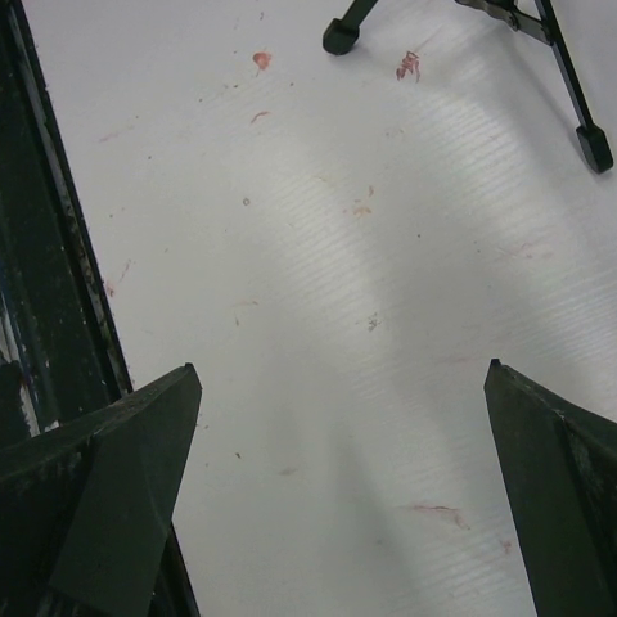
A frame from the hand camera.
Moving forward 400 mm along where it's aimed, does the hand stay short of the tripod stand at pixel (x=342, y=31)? Nope.
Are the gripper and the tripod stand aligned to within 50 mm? Yep.
